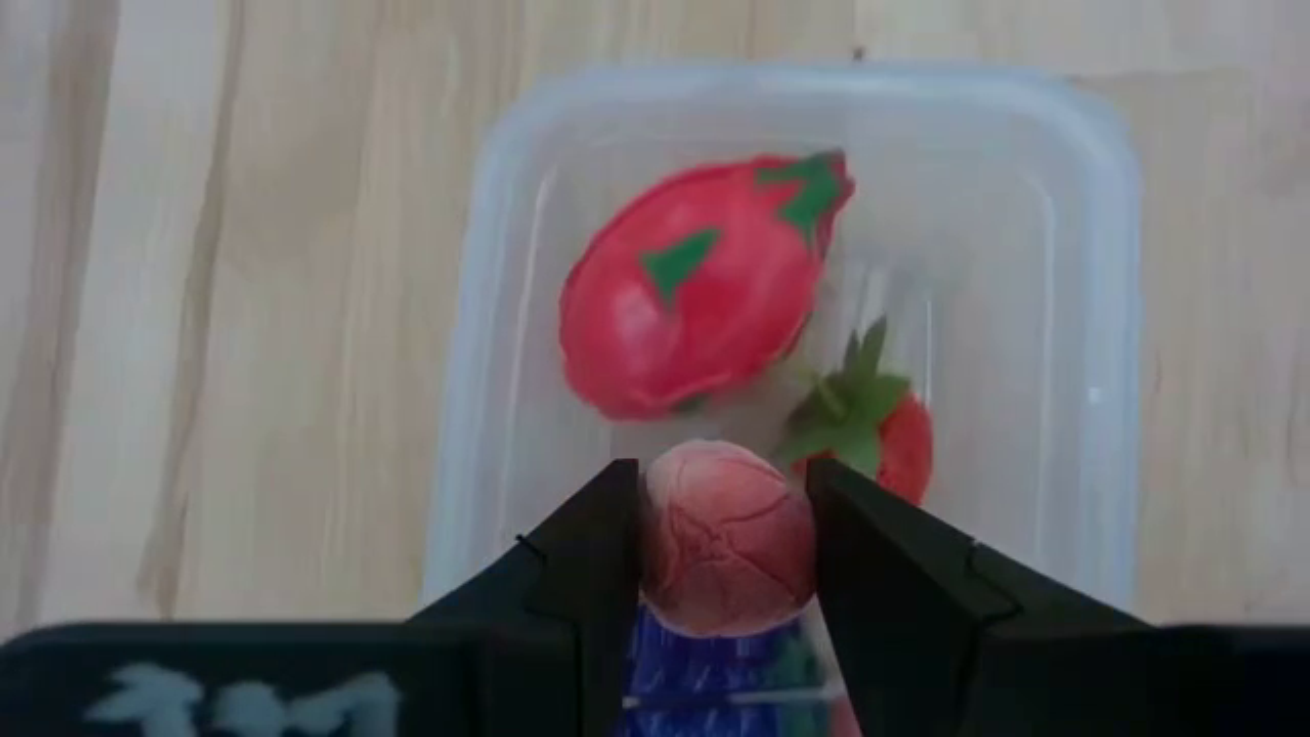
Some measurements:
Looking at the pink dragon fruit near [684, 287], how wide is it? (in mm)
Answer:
approx. 62 mm
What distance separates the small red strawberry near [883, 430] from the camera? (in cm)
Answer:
approx. 13.6 cm
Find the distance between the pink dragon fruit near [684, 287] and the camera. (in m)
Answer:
approx. 0.129 m
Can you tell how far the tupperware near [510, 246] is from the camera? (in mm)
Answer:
approx. 144 mm
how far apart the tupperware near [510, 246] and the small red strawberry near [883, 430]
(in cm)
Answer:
approx. 8.8 cm
